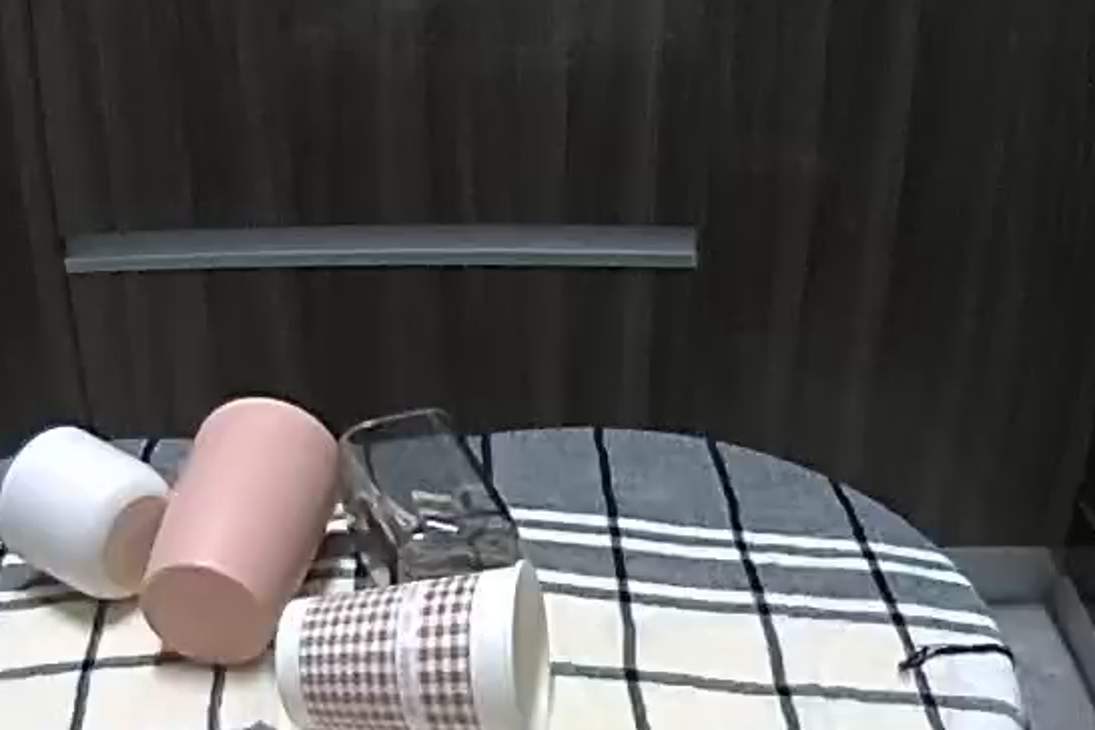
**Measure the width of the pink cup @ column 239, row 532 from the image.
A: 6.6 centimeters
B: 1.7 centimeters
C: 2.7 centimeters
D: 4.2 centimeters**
A

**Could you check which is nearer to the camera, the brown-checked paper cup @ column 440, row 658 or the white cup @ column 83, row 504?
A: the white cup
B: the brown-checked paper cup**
B

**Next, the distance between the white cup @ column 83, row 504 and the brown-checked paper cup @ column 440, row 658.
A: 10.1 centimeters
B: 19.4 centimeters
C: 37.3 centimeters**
B

